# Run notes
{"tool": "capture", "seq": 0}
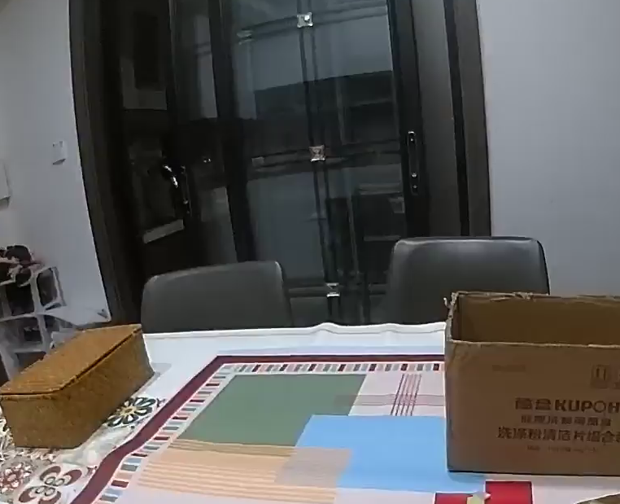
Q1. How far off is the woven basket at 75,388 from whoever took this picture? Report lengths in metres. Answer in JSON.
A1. {"estimate_m": 0.66}

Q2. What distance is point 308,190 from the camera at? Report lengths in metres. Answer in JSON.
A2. {"estimate_m": 1.83}

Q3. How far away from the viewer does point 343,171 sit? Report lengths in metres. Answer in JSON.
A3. {"estimate_m": 1.77}

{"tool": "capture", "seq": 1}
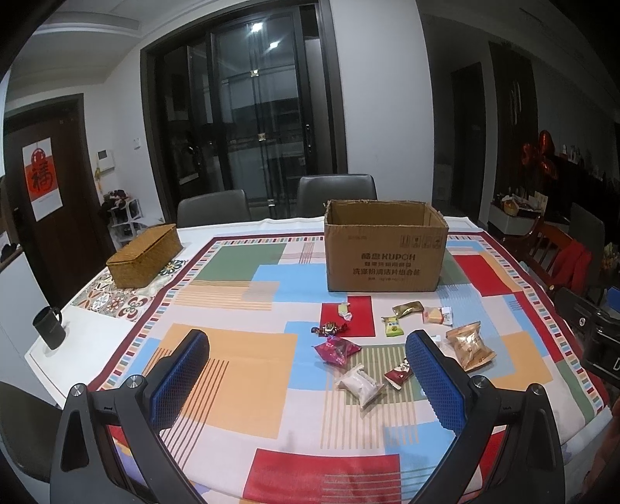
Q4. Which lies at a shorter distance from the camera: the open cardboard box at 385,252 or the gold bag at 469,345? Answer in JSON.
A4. {"estimate": "gold bag"}

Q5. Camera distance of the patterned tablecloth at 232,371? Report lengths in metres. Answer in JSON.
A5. {"estimate_m": 0.34}

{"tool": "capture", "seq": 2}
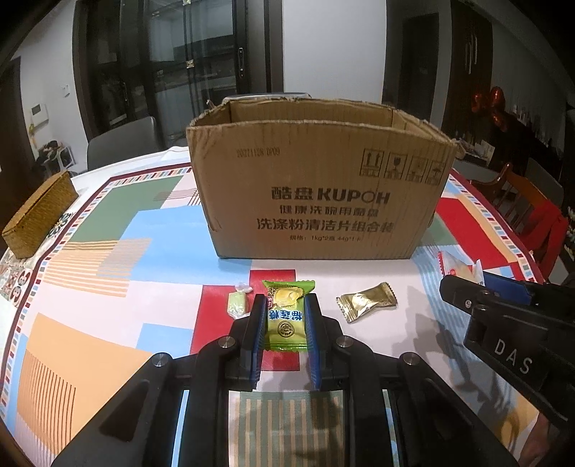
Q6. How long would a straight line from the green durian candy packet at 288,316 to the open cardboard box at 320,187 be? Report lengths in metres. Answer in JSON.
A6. {"estimate_m": 0.11}

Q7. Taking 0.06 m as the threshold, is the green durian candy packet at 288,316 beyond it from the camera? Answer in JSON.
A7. {"estimate": true}

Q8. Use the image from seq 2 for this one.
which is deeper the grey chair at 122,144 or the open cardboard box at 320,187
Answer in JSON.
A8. {"estimate": "grey chair"}

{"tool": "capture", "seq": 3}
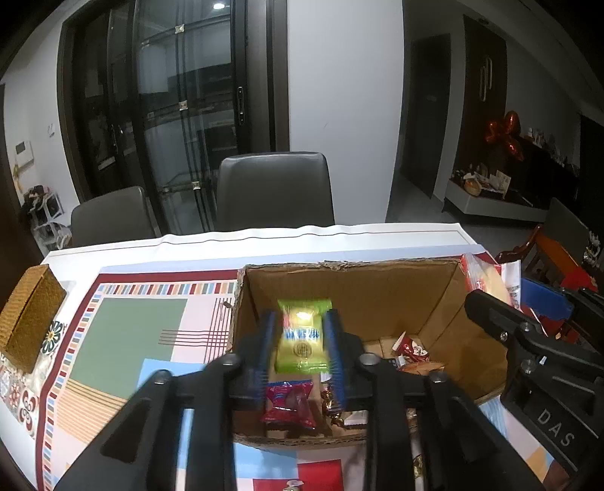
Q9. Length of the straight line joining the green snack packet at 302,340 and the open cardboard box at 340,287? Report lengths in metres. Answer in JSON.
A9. {"estimate_m": 0.12}

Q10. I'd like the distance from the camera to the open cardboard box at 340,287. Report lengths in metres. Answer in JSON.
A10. {"estimate_m": 0.22}

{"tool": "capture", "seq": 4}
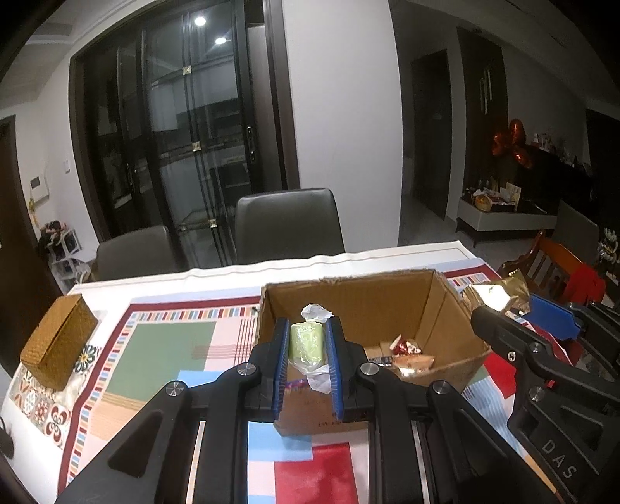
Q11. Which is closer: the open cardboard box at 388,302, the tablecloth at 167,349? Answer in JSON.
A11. {"estimate": "open cardboard box"}

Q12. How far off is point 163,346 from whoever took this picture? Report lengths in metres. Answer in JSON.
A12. {"estimate_m": 0.40}

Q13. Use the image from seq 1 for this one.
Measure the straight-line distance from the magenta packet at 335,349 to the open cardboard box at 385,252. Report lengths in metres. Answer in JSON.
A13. {"estimate_m": 0.20}

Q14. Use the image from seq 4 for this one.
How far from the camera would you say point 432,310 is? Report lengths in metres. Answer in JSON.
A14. {"estimate_m": 0.30}

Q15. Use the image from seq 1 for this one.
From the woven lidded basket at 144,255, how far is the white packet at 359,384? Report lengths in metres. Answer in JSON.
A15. {"estimate_m": 0.64}

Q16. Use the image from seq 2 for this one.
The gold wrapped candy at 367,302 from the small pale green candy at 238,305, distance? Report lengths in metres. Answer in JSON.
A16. {"estimate_m": 0.12}

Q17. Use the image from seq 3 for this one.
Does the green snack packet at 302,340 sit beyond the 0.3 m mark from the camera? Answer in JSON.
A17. {"estimate": false}

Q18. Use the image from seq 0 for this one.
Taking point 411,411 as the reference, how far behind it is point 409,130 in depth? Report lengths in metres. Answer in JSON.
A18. {"estimate_m": 1.04}

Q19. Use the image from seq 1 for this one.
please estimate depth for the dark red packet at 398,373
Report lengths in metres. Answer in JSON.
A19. {"estimate_m": 0.29}

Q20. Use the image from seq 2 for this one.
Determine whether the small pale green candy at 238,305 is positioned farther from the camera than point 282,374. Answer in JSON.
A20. {"estimate": true}

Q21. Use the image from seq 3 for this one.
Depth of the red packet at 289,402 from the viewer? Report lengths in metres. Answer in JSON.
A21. {"estimate_m": 0.22}

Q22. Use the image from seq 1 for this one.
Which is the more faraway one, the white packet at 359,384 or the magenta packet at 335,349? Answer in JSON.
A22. {"estimate": "magenta packet"}

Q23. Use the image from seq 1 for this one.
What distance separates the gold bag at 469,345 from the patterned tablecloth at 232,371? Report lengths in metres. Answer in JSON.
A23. {"estimate_m": 0.37}

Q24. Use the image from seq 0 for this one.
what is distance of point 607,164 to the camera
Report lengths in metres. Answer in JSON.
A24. {"estimate_m": 1.37}

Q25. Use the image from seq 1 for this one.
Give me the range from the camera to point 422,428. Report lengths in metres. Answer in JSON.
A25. {"estimate_m": 0.23}

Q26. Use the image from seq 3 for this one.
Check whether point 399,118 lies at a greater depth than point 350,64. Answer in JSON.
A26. {"estimate": true}

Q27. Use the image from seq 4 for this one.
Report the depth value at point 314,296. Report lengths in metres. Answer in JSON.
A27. {"estimate_m": 0.30}

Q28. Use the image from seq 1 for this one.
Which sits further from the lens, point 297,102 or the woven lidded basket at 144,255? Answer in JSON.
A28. {"estimate": "point 297,102"}

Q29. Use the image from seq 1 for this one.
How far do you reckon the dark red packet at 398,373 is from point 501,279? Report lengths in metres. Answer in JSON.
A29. {"estimate_m": 0.40}

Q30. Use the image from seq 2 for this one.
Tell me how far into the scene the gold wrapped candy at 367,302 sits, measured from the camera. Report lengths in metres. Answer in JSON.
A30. {"estimate_m": 0.19}

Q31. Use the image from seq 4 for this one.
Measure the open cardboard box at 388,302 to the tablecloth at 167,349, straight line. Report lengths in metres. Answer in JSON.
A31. {"estimate_m": 0.41}

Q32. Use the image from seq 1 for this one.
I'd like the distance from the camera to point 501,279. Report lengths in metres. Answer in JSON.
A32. {"estimate_m": 0.45}

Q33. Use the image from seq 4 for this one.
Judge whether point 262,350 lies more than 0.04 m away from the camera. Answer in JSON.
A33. {"estimate": true}

